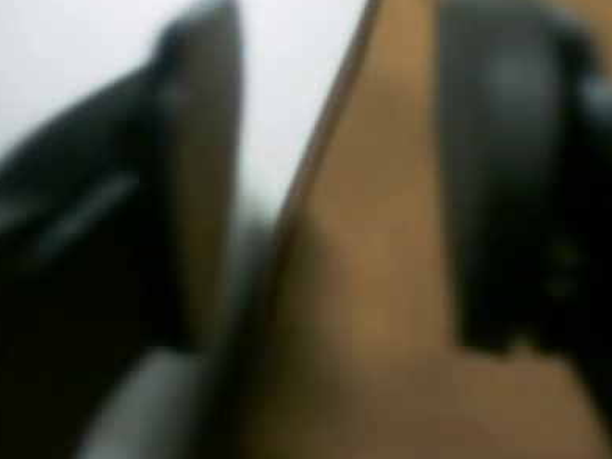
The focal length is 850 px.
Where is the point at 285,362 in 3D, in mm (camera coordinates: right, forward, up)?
(-3, 166, -24)

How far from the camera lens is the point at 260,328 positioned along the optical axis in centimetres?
16.4

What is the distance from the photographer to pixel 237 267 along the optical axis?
0.163 meters

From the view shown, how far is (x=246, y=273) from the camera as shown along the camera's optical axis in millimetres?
163

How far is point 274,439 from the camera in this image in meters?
0.165

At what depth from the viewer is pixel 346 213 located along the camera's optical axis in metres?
0.168

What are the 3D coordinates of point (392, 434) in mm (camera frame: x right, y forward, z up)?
(18, 175, -40)

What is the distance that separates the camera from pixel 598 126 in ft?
0.280

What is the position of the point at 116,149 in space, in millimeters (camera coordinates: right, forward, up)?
(-19, 87, 8)

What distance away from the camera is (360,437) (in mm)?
172

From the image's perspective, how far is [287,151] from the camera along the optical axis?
16.4 centimetres

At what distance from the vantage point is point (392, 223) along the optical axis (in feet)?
0.564
